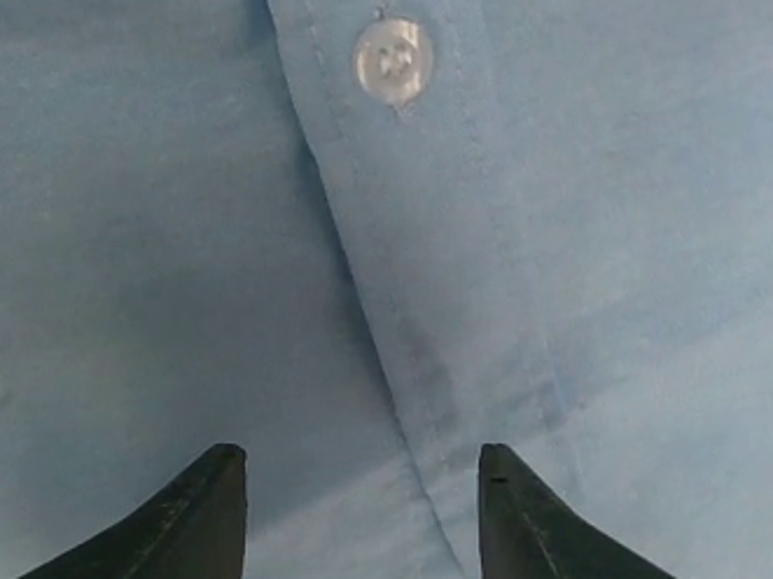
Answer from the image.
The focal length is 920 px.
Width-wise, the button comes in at 0.4 inches.
